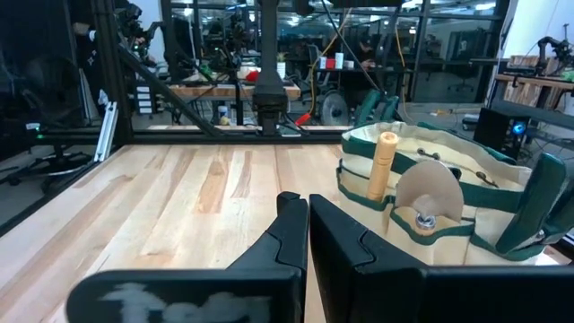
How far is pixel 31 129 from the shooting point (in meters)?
0.726

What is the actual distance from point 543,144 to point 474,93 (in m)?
2.118

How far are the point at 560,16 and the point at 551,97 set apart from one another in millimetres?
1997

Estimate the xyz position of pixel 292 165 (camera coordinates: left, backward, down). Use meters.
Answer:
(-0.015, -0.628, 0.013)

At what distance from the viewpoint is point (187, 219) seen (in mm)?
429

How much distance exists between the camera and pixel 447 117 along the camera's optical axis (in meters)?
4.326

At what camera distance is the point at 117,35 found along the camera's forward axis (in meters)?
0.645

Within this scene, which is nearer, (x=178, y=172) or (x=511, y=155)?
(x=178, y=172)

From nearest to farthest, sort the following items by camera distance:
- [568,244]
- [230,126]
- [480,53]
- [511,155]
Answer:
[568,244] < [230,126] < [511,155] < [480,53]

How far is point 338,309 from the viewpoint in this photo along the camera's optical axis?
0.234ft

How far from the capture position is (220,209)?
455mm

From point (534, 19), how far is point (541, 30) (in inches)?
7.17

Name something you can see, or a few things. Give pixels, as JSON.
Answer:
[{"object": "wooden-handled trowel", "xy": [386, 166]}, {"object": "bag", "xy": [421, 192]}]

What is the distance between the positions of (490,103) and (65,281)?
12.817ft

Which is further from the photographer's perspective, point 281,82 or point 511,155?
point 511,155

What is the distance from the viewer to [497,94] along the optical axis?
325.1 cm

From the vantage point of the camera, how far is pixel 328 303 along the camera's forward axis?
0.263 feet

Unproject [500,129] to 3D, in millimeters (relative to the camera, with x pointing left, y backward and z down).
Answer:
(-2200, -2960, -304)
